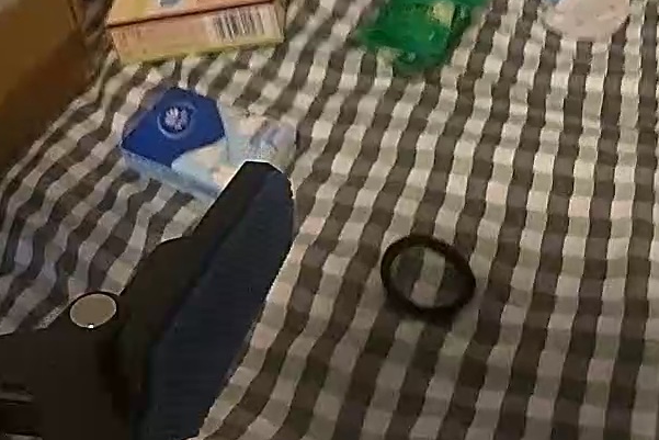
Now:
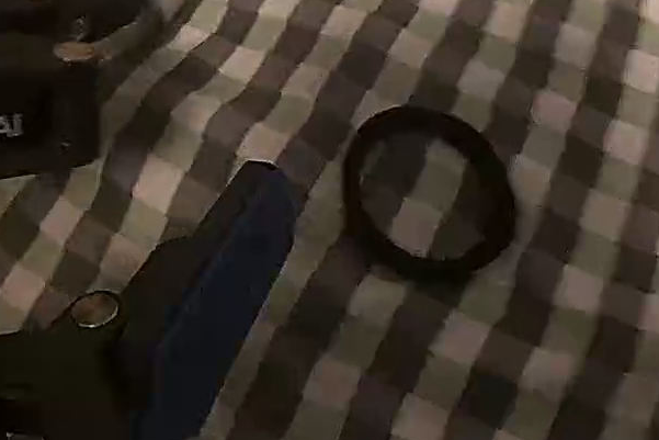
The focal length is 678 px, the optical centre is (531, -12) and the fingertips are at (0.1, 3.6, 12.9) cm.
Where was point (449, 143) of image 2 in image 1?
[434, 250]
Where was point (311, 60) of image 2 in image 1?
[352, 220]
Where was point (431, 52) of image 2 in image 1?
[417, 207]
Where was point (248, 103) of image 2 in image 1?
[322, 245]
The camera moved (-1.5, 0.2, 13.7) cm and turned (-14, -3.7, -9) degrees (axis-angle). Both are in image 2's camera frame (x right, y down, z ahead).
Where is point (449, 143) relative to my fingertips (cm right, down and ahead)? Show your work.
In image 1: (434, 250)
Lens distortion: too large to triangulate
Depth ≈ 14.8 cm
Right of the camera = (x - centre x) × depth / focal length = (449 - 531) × 14.8 / 678 = -1.8 cm
Down from the camera = (y - centre y) × depth / focal length = (143 - (-12)) × 14.8 / 678 = 3.4 cm
From the fingertips = (right, down, depth) - fingertips = (-1.8, 3.4, 14.8) - (0.1, 3.6, 12.9) = (-1.9, -0.2, 1.9) cm
Between the fingers? no
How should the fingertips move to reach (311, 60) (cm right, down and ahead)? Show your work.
In image 1: (352, 220)
Lens distortion: too large to triangulate
Depth ≈ 15.6 cm
Right of the camera ≈ -5.3 cm
Down from the camera ≈ 1.7 cm
From the fingertips = (right, down, depth) - fingertips = (-5.3, 1.7, 15.6) - (0.1, 3.6, 12.9) = (-5.4, -1.9, 2.7) cm
Between the fingers? no
